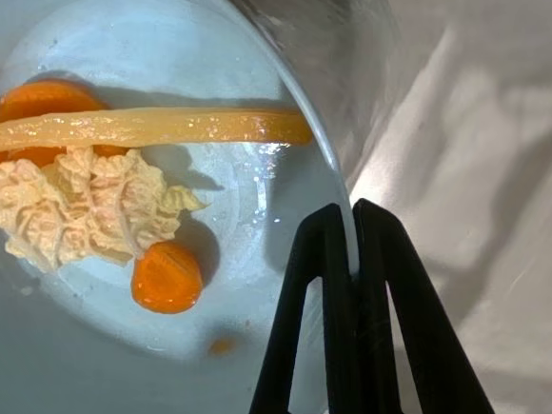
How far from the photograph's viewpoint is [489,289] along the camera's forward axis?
61.1 cm

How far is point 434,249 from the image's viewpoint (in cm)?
60.9

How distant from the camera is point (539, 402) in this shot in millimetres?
646

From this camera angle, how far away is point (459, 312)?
24.67 inches

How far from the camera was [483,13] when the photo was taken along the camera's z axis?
0.527 meters

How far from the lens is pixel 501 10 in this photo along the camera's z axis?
0.524m
